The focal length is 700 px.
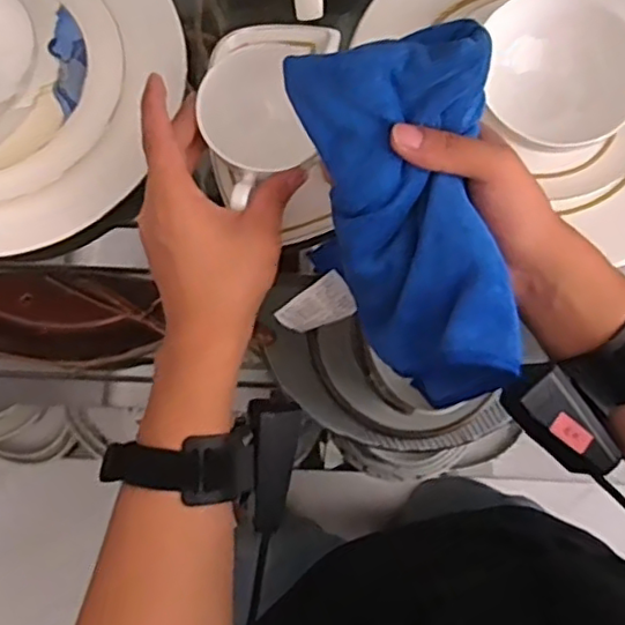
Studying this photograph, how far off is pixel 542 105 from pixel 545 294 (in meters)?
0.16

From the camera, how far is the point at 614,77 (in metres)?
0.45

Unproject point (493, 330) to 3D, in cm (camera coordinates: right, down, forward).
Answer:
(8.8, 0.7, 33.8)

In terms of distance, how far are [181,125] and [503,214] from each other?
0.658 feet

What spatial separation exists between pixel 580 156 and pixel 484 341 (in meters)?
0.22

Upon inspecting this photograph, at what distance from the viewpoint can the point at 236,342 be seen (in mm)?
399

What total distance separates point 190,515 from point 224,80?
264 mm

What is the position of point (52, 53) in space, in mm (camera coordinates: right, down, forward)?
(-185, -188, 495)

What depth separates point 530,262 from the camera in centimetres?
36.6

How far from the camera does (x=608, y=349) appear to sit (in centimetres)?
37.3

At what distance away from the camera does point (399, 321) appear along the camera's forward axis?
373 mm

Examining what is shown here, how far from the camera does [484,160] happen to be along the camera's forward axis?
13.41 inches

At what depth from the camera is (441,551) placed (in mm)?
514

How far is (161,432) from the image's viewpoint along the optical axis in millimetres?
389

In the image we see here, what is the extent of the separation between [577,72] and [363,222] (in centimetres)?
21.0

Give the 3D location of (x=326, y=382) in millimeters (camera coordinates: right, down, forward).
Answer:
(16, 66, 722)

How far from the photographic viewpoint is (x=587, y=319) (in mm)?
371
